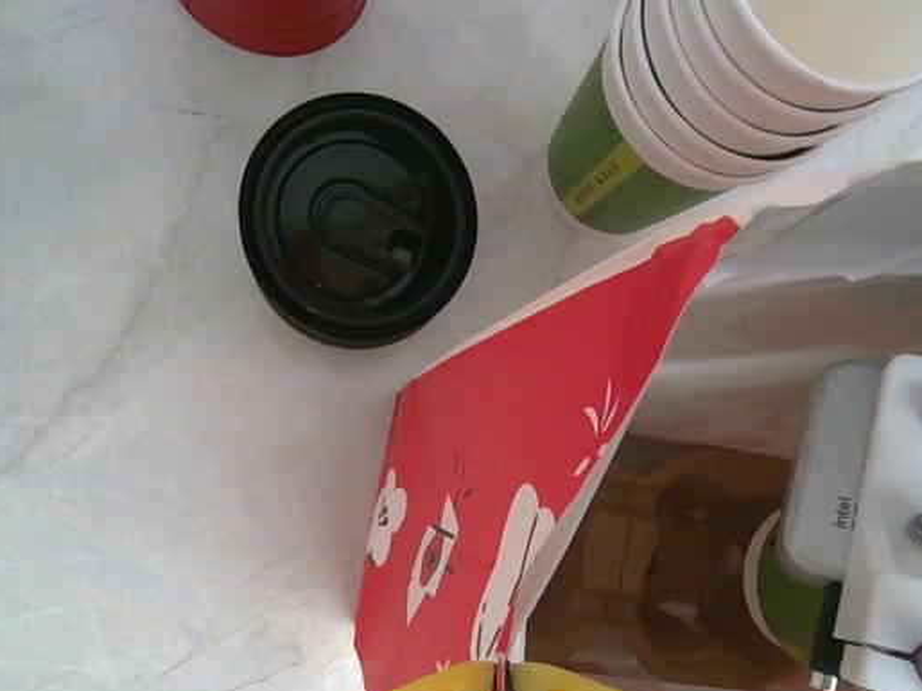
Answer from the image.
the black lid, width
I need it in millimetres. Format: JSON
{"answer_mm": 90}
How far away does the red cup sit from the point where this was shot (millimetres)? Format: JSON
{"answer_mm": 299}
Tell me how far into the scene the black lid sits, measured from the camera. I need it in millimetres. Format: JSON
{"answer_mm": 276}
From the red cup near (278, 27), how far is the black lid near (357, 198) (millimetres)? Format: JSON
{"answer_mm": 93}
